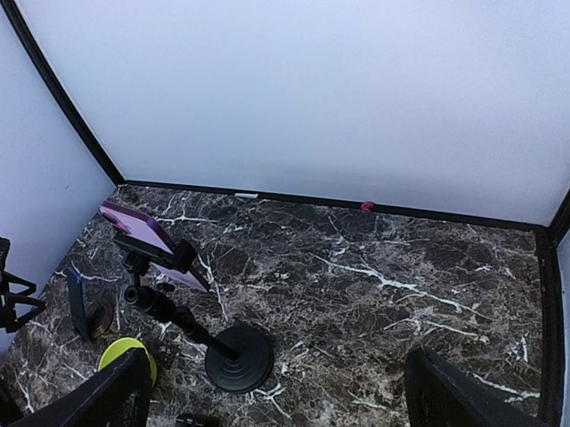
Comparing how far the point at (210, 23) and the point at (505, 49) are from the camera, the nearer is the point at (505, 49).
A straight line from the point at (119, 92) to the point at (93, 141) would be 28.3 cm long.
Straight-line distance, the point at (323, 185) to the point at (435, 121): 26.9 cm.
